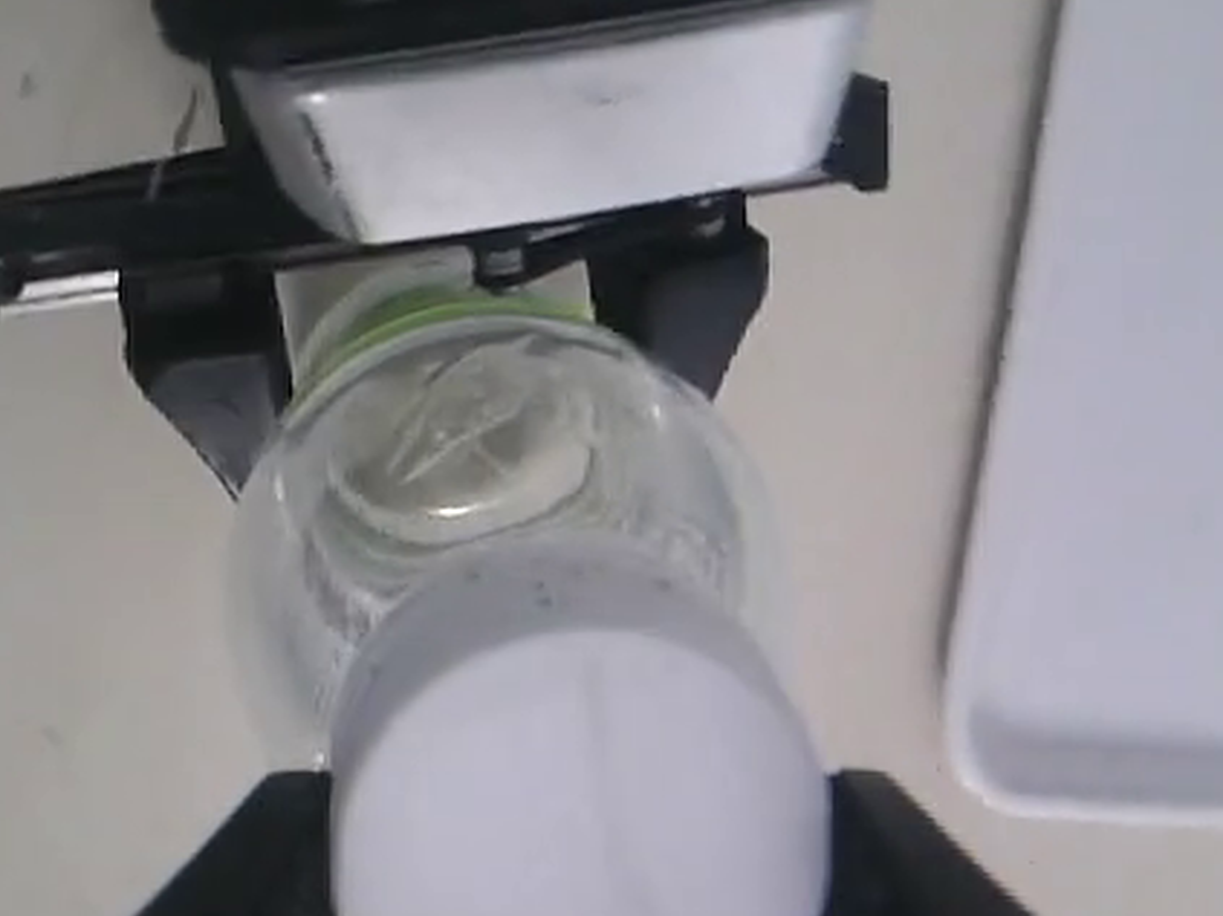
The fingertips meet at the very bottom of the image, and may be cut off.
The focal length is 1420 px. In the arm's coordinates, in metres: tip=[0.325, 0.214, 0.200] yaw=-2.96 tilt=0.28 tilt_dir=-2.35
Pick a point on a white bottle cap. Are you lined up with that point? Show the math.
White bottle cap: pixel (582, 787)
Where the gripper would land: (331, 435)
Gap right in the image: about -0.004 m
Gap up in the image: about 0.015 m, after correcting for the viewing angle (in raw pixels, the point is below the landing spot)
Image right, in the arm's axes = (cos(yaw), sin(yaw)) = (cos(-2.96), sin(-2.96)) = (-0.984, -0.181)
Image up, in the arm's axes = (-sin(yaw), cos(yaw)) = (0.181, -0.984)
Move = gap right * image right + gap up * image up = -0.004 * (-0.984, -0.181) + 0.015 * (0.181, -0.984) = (0.007, -0.014) m
New position = tip + move = (0.325, 0.214) + (0.007, -0.014) = (0.332, 0.200) m
Length of the move = sqrt(0.007^2 + (-0.014)^2) = 0.016 m
Lined up (within 0.02 m)? 0.016 < 0.02, so yes
